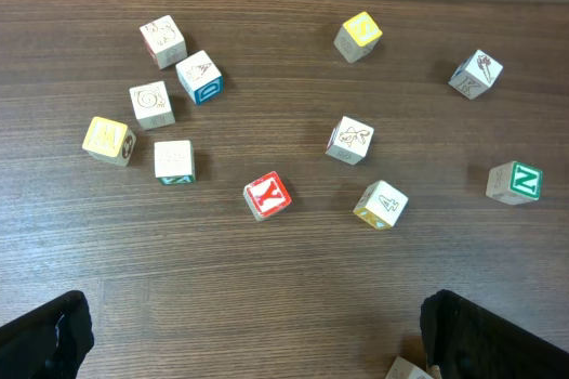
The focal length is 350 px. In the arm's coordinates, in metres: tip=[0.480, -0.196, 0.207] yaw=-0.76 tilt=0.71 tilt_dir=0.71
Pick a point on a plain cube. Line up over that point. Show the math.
Plain cube: at (352, 134)
Spot straight below the gripper: (238, 285)
Error right in the image ≈ 0.096 m
Error up in the image ≈ 0.130 m
Image right, in the arm's axes = (cos(yaw), sin(yaw)) = (cos(-0.76), sin(-0.76)) = (0.725, -0.689)
Image up, in the arm's axes = (-sin(yaw), cos(yaw)) = (0.689, 0.725)
Move = error right · image right + error up · image up = 0.096 · (0.725, -0.689) + 0.130 · (0.689, 0.725) = (0.159, 0.028) m
New position = tip + move = (0.480, -0.196) + (0.159, 0.028) = (0.639, -0.168) m
Length of the move = √(0.159² + 0.028²) = 0.161 m
Already lined up (within 0.02 m)? 0.161 ≥ 0.02, so no
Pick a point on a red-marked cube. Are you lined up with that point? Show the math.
Red-marked cube: at (265, 193)
Spot straight below the gripper: (238, 285)
Error right in the image ≈ 0.020 m
Error up in the image ≈ 0.074 m
Image right, in the arm's axes = (cos(yaw), sin(yaw)) = (cos(-0.76), sin(-0.76)) = (0.725, -0.689)
Image up, in the arm's axes = (-sin(yaw), cos(yaw)) = (0.689, 0.725)
Move = error right · image right + error up · image up = 0.020 · (0.725, -0.689) + 0.074 · (0.689, 0.725) = (0.065, 0.040) m
New position = tip + move = (0.480, -0.196) + (0.065, 0.040) = (0.545, -0.156) m
Length of the move = √(0.065² + 0.040²) = 0.076 m
Lined up (within 0.02 m)? 0.076 ≥ 0.02, so no
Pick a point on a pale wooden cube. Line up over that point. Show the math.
Pale wooden cube: at (476, 74)
Spot straight below the gripper: (238, 285)
Error right in the image ≈ 0.224 m
Error up in the image ≈ 0.199 m
Image right, in the arm's axes = (cos(yaw), sin(yaw)) = (cos(-0.76), sin(-0.76)) = (0.725, -0.689)
Image up, in the arm's axes = (-sin(yaw), cos(yaw)) = (0.689, 0.725)
Move = error right · image right + error up · image up = 0.224 · (0.725, -0.689) + 0.199 · (0.689, 0.725) = (0.300, -0.010) m
New position = tip + move = (0.480, -0.196) + (0.300, -0.010) = (0.780, -0.206) m
Length of the move = √(0.300² + (-0.010)²) = 0.300 m
Already lined up (within 0.02 m)? 0.300 ≥ 0.02, so no
